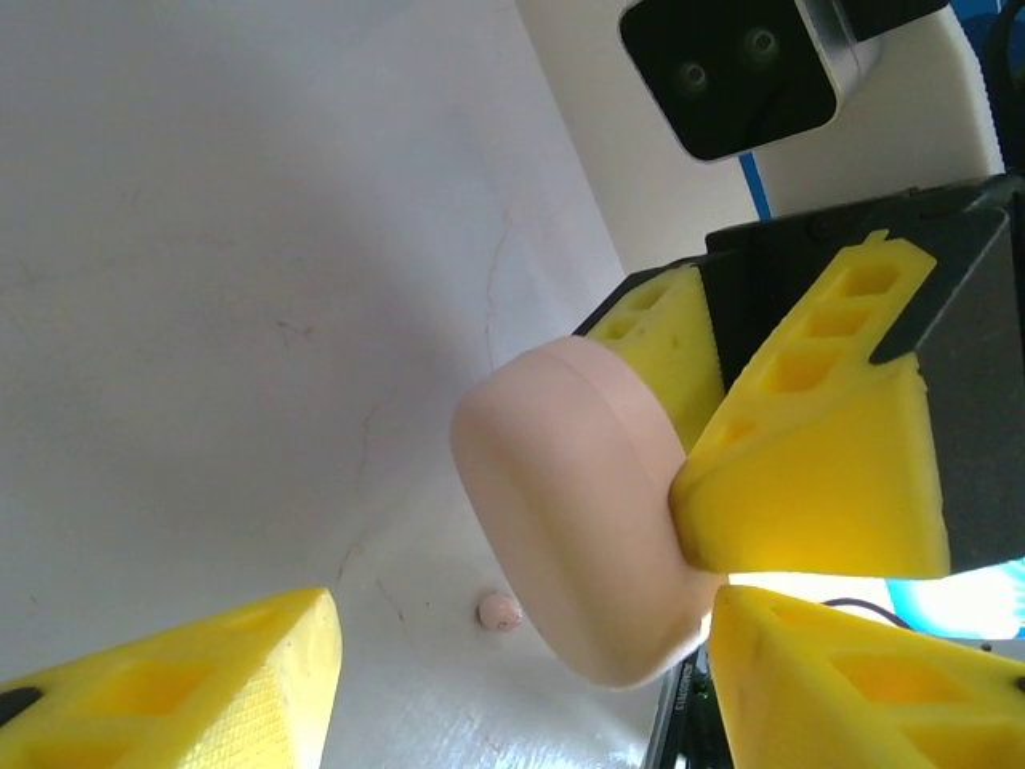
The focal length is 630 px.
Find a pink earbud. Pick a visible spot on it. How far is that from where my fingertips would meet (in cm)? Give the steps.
Where the fingertips would meet: pixel (524, 618), depth ≈ 9.4 cm
Pink earbud: pixel (502, 612), depth ≈ 28.6 cm
Ahead = object depth - fingertip depth = 28.6 - 9.4 = 19.2 cm
Right of the fingertips ≈ -0.7 cm
Down from the fingertips ≈ 7.0 cm
Straight-line distance = √(ahead² + right² + down²) = √(19.2² + (-0.7)² + 7.0²) = 20.4 cm
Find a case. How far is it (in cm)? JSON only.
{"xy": [569, 497], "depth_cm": 8.9}
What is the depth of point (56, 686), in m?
0.064
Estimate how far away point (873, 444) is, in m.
0.086
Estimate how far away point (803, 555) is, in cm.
9.2
